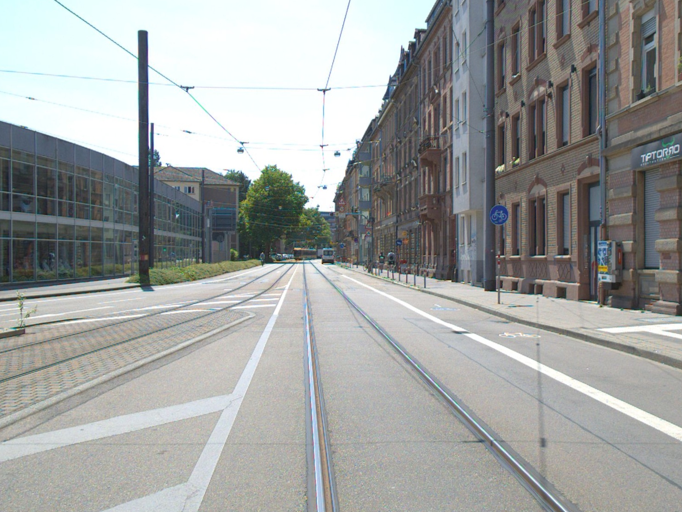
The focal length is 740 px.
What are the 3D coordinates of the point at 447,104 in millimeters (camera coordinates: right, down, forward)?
(6135, -8277, 42553)

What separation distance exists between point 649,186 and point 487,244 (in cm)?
1168

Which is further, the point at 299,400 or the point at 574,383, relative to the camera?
the point at 574,383

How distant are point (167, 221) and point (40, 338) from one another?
51266 millimetres

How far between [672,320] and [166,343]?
32.0 feet

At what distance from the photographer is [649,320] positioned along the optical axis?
14.9 meters

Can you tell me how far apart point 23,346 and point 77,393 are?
5243 millimetres

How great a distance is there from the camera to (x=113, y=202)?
47036 millimetres

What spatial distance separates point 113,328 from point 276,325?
333cm

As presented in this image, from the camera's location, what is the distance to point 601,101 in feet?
65.9

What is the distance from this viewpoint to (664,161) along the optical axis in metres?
16.8

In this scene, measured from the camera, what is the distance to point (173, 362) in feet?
34.6

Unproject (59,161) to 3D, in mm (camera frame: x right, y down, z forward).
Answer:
(-14572, -4638, 39141)

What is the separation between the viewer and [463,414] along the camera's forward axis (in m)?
7.19

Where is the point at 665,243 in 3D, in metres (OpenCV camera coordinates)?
(7.41, -0.29, 16.72)

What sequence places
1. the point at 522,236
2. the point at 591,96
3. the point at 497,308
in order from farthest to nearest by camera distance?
the point at 522,236, the point at 591,96, the point at 497,308

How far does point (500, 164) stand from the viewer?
3148 cm

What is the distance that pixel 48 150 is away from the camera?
125ft

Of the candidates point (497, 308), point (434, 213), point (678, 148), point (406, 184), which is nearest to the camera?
point (678, 148)

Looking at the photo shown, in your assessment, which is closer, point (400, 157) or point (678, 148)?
point (678, 148)

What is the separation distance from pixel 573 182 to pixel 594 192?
39.4 inches

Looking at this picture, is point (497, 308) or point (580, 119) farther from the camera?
point (580, 119)

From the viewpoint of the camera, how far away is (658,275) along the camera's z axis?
56.0ft
